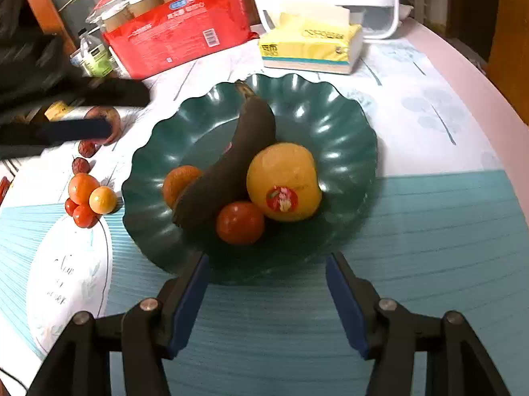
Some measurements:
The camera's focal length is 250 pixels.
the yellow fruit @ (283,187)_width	5 centimeters
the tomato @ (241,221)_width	3 centimeters
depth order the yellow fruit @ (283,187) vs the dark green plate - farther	the dark green plate
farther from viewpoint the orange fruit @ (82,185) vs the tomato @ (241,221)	the orange fruit
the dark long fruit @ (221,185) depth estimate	17 centimeters
